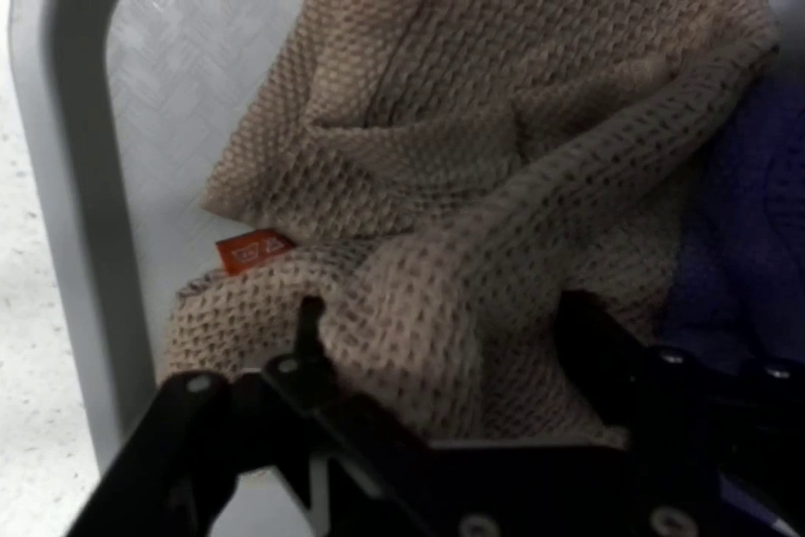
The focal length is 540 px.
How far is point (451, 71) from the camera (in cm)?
15.1
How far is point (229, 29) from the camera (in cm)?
16.4
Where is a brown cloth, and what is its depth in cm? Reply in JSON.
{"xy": [469, 136], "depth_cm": 15.5}
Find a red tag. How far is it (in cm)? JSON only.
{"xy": [260, 245], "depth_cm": 17.3}
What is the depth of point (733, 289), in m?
0.15
